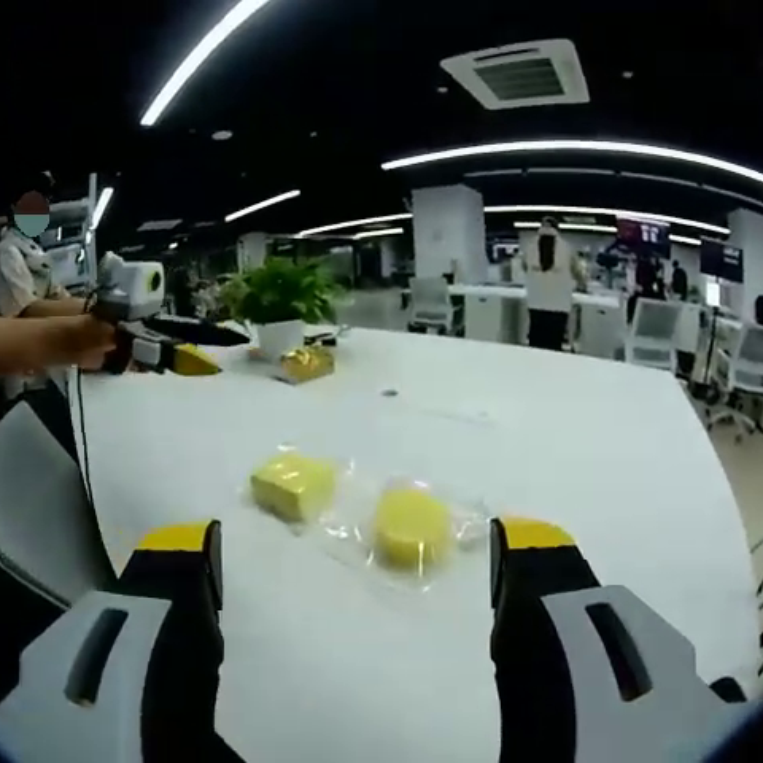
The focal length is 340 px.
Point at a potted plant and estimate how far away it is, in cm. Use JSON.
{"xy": [282, 294], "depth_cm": 91.7}
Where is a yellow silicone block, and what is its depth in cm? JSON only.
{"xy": [293, 485], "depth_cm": 36.3}
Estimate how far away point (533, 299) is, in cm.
242.9
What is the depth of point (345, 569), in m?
0.288
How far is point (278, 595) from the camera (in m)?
0.258
